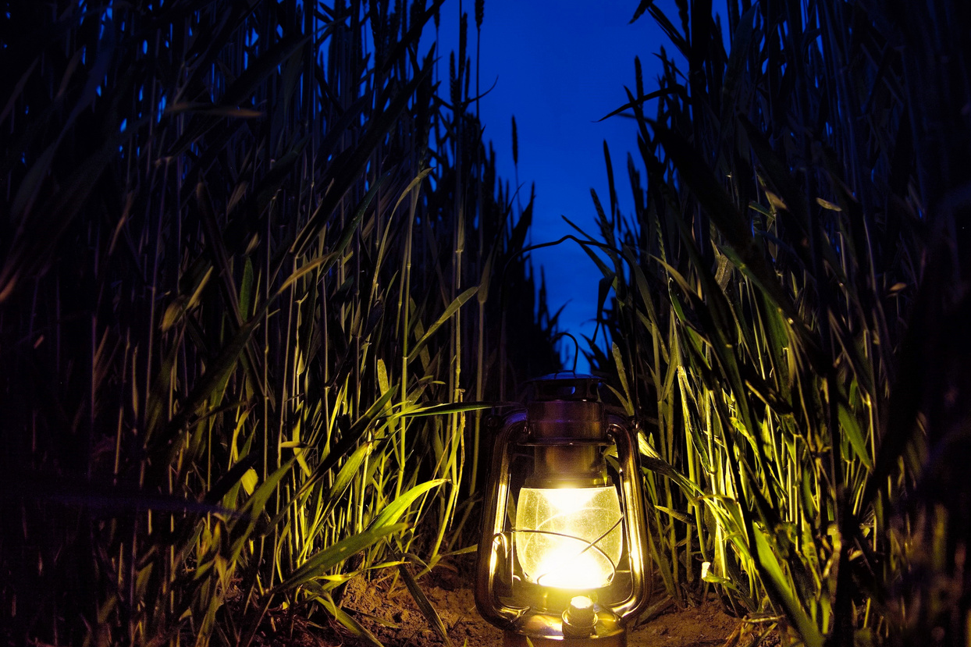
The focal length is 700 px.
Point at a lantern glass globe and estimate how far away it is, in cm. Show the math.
Location: (568, 535)
Opposite edges: (515, 523), (621, 549)
Size in the image = √((621 − 515)² + (549 − 523)²) = 109 px
Physical size ≈ 9.3 cm
Depth = focal length × physical size ÷ size in the image = 700 × 9.3 ÷ 109 = 59.7 cm
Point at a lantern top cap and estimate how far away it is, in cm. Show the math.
Location: (565, 387)
Opposite edges: (530, 387), (599, 385)
Size in the image = √((599 − 530)² + (387 − 385)²) = 69 px
Physical size ≈ 5.7 cm
Depth = focal length × physical size ÷ size in the image = 700 × 5.7 ÷ 69 = 57.8 cm
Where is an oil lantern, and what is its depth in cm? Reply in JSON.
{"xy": [563, 535], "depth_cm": 58.4}
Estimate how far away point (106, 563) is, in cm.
34.7
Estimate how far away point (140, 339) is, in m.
0.366
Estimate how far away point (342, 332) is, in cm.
54.6
